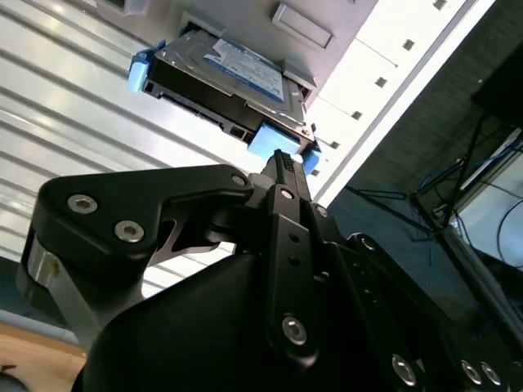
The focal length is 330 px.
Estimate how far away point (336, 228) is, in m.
0.123
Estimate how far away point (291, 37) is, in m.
0.294
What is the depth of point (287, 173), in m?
0.149
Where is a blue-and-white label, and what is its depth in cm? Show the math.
Pixel: (237, 61)
Opposite edges: (213, 48), (282, 87)
Apparent size = √((282 − 213)² + (87 − 48)²) = 79 px
Actual size ≈ 5.7 cm
Depth = focal length × actual size ÷ apparent size = 330 × 5.7 ÷ 79 = 23.8 cm
